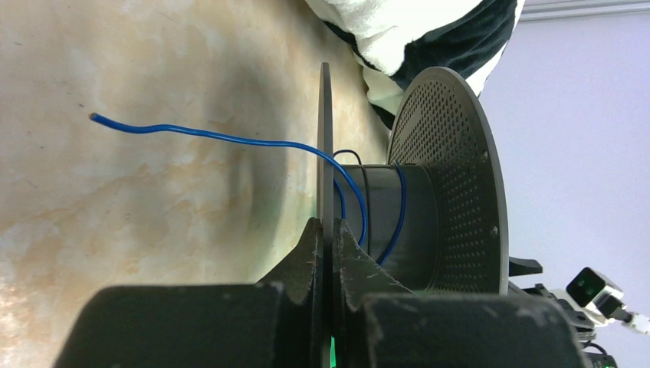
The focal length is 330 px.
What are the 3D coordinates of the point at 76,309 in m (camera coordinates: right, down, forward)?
(-0.116, 0.057, 0.149)

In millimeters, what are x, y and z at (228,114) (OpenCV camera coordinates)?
(-72, -49, 235)

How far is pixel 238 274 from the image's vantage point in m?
0.26

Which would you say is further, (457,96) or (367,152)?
(367,152)

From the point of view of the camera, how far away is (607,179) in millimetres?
728

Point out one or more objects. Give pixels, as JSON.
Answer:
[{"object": "thin blue cable", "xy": [230, 138]}]

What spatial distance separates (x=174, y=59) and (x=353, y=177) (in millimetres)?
123

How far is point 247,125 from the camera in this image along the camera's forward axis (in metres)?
0.26

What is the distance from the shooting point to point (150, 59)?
6.84 inches

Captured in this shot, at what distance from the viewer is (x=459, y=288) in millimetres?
146

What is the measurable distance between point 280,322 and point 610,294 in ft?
1.59

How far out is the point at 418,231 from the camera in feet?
0.56

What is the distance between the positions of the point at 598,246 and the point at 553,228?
0.301 feet

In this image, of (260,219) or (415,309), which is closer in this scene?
(415,309)

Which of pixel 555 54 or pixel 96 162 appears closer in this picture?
pixel 96 162

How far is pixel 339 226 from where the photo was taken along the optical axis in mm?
134

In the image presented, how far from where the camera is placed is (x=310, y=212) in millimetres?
378

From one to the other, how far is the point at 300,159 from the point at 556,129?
2.332 ft
